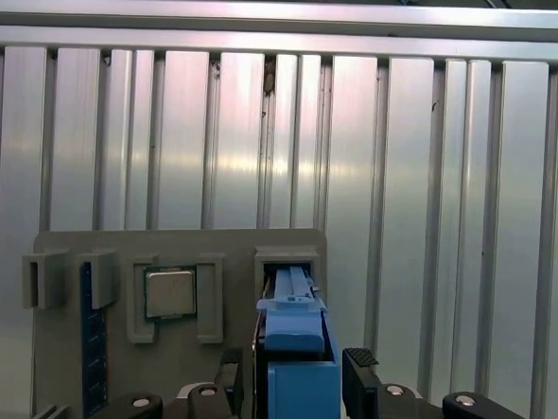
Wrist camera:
How far is the blue memory stick @ [87, 346] from where the picture was taken? Tell me briefly.
23.5 centimeters from the camera.
Find the depth of the square processor chip @ [169, 291]. Tell me briefly.
It's 24.8 centimeters away.
Compute the depth of the spot at [509, 321] in camera coordinates. Tell me briefly.
Estimated at 26.6 centimeters.
